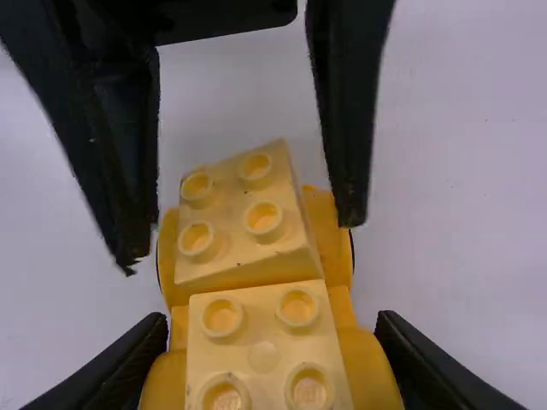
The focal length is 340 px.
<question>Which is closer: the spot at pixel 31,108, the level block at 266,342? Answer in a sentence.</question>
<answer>The level block at 266,342 is closest.</answer>
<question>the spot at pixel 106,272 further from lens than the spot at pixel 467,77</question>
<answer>No.</answer>
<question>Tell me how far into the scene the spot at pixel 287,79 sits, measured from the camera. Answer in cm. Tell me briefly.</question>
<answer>Depth: 20.3 cm.</answer>
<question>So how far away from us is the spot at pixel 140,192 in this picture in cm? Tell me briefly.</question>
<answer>7.7 cm or so.</answer>
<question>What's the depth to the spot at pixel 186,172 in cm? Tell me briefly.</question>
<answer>Roughly 15.7 cm from the viewpoint.</answer>
